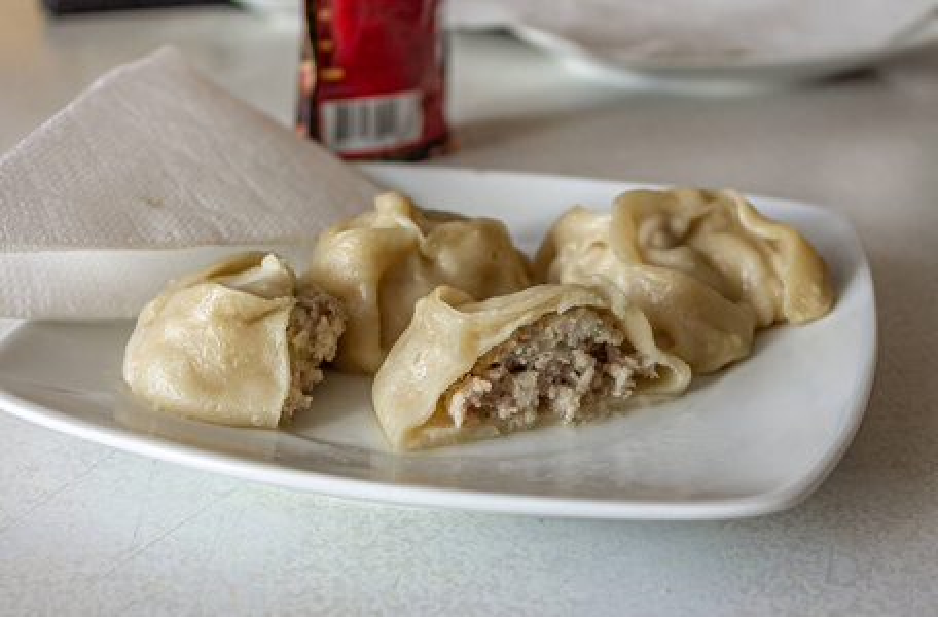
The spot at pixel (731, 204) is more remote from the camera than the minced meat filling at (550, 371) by 7.4 centimeters.
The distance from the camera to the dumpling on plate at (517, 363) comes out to 45.5 centimeters.
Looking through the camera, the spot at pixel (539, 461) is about 43.4 centimeters away.
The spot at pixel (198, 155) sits 54.5 centimeters from the camera.
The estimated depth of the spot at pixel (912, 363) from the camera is 52.4 centimeters.
